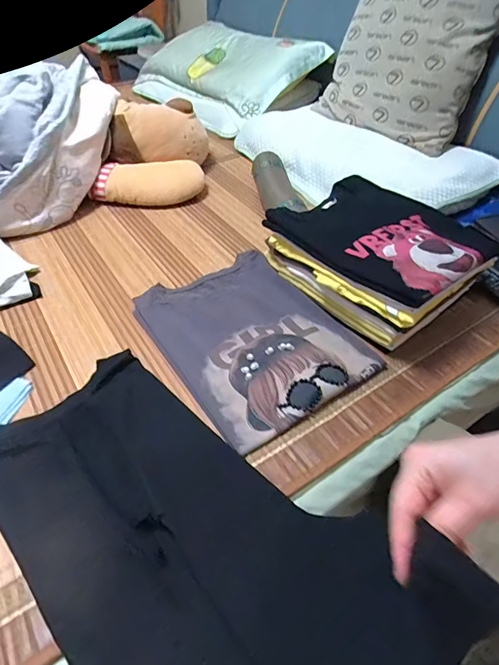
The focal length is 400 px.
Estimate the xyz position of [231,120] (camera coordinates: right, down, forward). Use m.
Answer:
(-0.061, -0.723, 1.345)

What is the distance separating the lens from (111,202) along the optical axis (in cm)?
100.6

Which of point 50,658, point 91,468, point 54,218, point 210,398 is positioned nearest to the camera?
point 50,658

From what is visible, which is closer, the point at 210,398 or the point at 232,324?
the point at 210,398

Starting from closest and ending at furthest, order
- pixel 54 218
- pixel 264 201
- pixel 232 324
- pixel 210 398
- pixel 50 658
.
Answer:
1. pixel 50 658
2. pixel 210 398
3. pixel 232 324
4. pixel 54 218
5. pixel 264 201

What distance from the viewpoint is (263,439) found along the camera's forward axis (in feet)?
1.761

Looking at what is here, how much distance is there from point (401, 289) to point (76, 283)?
61.0 cm

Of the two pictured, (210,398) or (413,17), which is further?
(413,17)

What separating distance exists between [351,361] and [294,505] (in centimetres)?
24.9

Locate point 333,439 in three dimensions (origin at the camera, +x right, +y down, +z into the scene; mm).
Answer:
(117, 148, 548)

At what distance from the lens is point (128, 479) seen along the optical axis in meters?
0.484

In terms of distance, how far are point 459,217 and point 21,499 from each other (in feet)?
3.313

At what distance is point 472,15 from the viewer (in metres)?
0.964

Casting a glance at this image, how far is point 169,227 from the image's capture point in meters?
0.950

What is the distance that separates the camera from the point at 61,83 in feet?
3.286

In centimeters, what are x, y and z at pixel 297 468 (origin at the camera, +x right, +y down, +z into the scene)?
(6.3, 17.7, 51.5)

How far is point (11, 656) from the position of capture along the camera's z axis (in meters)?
0.374

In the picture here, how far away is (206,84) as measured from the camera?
1.428m

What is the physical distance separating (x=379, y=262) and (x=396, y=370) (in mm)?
174

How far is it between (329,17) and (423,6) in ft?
1.805

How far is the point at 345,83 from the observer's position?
1187 mm

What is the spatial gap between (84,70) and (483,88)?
1063 millimetres
